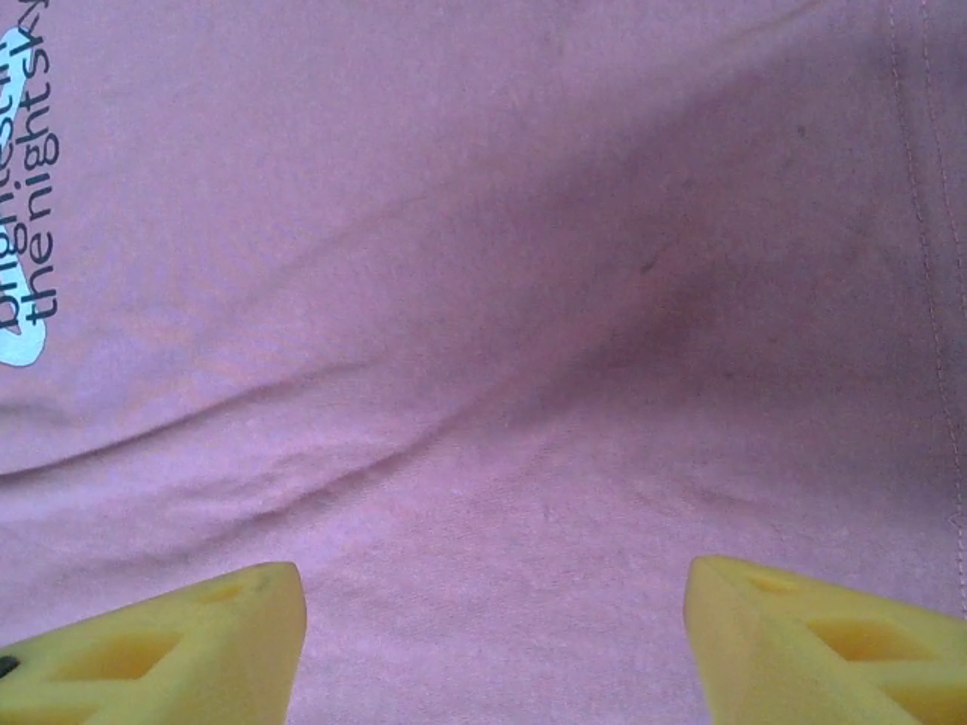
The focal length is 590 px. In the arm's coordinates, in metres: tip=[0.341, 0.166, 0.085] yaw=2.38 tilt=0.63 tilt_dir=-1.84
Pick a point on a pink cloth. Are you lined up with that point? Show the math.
Pink cloth: at (494, 310)
Going straight down, the gripper lands at: (577, 519)
Gap right in the picture ≈ -0.021 m
Gap up in the picture ≈ 0.059 m
Picture right, in the arm's axes = (cos(yaw), sin(yaw)) = (cos(2.38), sin(2.38)) = (-0.724, 0.690)
Picture up, in the arm's axes = (-sin(yaw), cos(yaw)) = (-0.690, -0.724)
Move = gap right · picture right + gap up · picture up = -0.021 · (-0.724, 0.690) + 0.059 · (-0.690, -0.724) = (-0.026, -0.057) m
Goal = tip + move = (0.341, 0.166) + (-0.026, -0.057) = (0.315, 0.109) m
Length of the move = √((-0.026)² + (-0.057)²) = 0.063 m
Lined up (within 0.02 m)? 0.063 ≥ 0.02, so no
